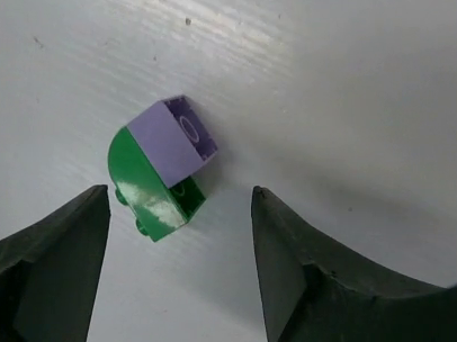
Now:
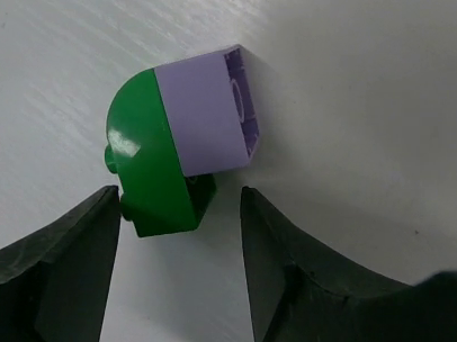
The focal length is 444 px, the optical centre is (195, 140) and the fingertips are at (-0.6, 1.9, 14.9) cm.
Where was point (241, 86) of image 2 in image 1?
[191, 119]
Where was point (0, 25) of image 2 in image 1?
[36, 101]
